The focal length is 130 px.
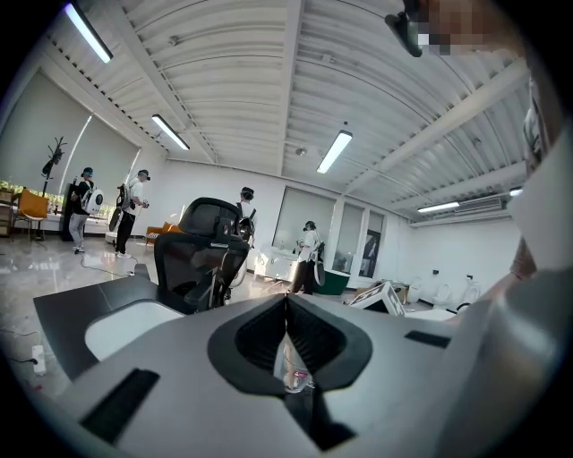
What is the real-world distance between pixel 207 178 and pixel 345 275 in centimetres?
467.5

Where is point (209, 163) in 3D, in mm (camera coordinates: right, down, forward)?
(-2306, -1950, 3468)

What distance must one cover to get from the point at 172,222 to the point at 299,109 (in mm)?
4238

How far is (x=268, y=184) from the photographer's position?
12.274 ft

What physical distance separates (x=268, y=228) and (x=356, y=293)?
105.95 inches

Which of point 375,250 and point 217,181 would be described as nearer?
point 217,181

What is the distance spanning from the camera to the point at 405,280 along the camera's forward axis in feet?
12.398

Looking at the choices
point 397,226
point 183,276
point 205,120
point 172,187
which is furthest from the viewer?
point 397,226

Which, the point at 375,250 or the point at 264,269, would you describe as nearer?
the point at 264,269

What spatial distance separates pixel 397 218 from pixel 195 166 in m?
6.822

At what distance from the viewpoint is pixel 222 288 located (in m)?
0.778

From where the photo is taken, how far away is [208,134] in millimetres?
2398

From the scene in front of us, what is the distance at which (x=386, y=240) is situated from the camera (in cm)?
387.8

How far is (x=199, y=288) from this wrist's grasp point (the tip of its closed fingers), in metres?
0.378

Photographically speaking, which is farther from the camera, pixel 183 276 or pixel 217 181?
pixel 217 181

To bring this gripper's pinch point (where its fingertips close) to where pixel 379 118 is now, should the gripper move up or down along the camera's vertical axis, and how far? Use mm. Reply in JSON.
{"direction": "up", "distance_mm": 1555}

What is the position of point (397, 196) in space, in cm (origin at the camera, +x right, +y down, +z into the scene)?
(311.5, -91.5, 314.4)

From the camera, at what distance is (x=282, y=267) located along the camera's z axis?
320.5cm

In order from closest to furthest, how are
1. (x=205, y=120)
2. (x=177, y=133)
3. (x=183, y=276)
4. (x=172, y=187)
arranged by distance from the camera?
1. (x=183, y=276)
2. (x=205, y=120)
3. (x=177, y=133)
4. (x=172, y=187)

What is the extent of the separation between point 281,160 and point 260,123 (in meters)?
0.955

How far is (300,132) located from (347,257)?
3.588 meters

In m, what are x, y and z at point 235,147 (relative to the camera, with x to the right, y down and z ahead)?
(-1.222, -1.934, 2.801)

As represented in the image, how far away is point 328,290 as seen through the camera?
3.079m

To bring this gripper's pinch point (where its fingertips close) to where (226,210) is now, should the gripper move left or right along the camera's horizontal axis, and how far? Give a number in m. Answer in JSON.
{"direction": "left", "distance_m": 0.314}

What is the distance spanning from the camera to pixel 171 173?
3327mm

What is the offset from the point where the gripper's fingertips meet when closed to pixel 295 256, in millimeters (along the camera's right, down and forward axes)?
(222, 642, 3226)

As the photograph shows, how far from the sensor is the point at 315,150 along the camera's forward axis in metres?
2.121
